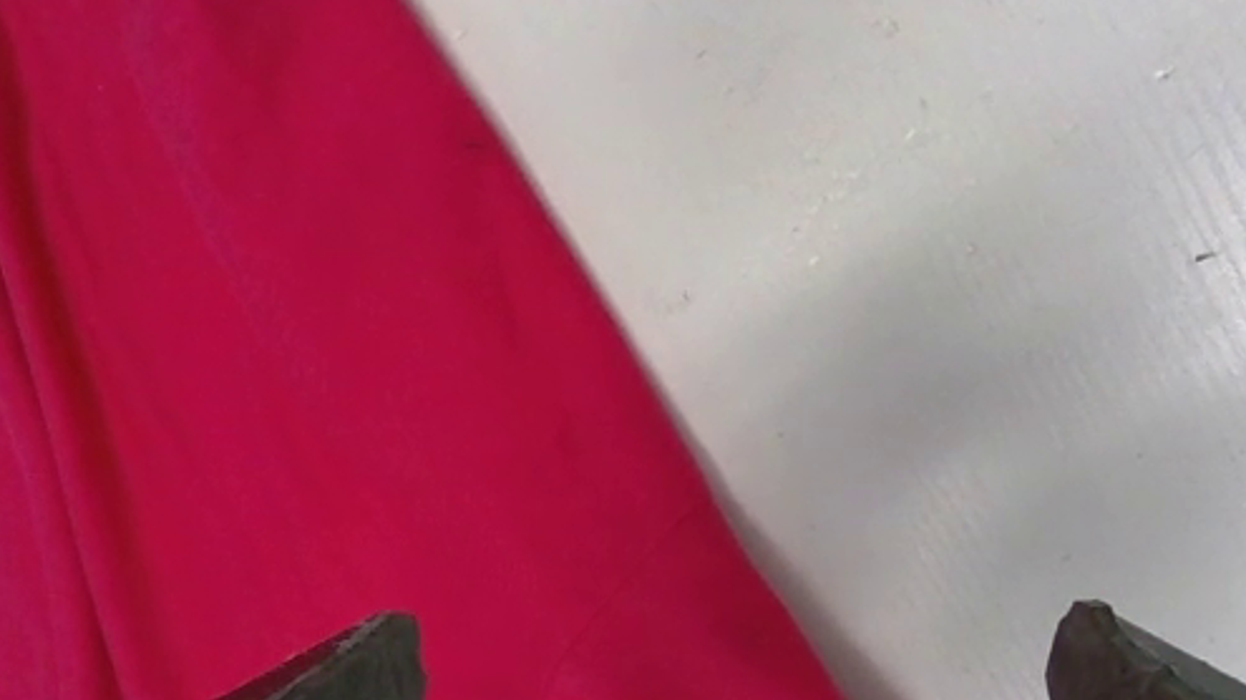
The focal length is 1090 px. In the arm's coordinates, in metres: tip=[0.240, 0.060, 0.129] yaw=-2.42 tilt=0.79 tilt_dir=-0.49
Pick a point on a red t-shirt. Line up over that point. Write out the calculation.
Red t-shirt: pixel (159, 381)
Where the gripper would land: (903, 490)
Offset right in the picture: about -0.225 m
Offset up in the picture: about 0.022 m
Picture right, in the arm's axes = (cos(yaw), sin(yaw)) = (cos(-2.42), sin(-2.42)) = (-0.751, -0.661)
Picture up, in the arm's axes = (-sin(yaw), cos(yaw)) = (0.661, -0.751)
Move = offset right * picture right + offset up * picture up = -0.225 * (-0.751, -0.661) + 0.022 * (0.661, -0.751) = (0.184, 0.132) m
Target = tip + move = (0.240, 0.060) + (0.184, 0.132) = (0.424, 0.192) m
Distance to move = sqrt(0.184^2 + 0.132^2) = 0.226 m
Lined up before the move (within 0.02 m)? 0.226 >= 0.02, so no
